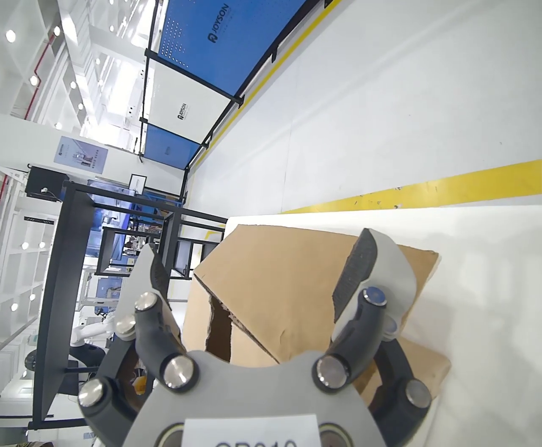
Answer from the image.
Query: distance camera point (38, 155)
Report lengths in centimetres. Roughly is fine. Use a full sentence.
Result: The estimated depth of point (38, 155) from the camera is 232 centimetres.
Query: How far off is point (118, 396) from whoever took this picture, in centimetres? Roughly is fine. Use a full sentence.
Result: Point (118, 396) sits 6 centimetres from the camera.
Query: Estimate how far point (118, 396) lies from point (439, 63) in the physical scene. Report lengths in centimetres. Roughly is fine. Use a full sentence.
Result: Point (118, 396) lies at a distance from point (439, 63) of about 126 centimetres.
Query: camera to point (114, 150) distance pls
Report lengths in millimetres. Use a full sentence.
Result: Relative to the camera, point (114, 150) sits at a depth of 2661 millimetres.
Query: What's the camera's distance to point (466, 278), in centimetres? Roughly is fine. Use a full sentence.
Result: From where the picture was taken, point (466, 278) is about 17 centimetres away.
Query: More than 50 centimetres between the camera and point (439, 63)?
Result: Yep.
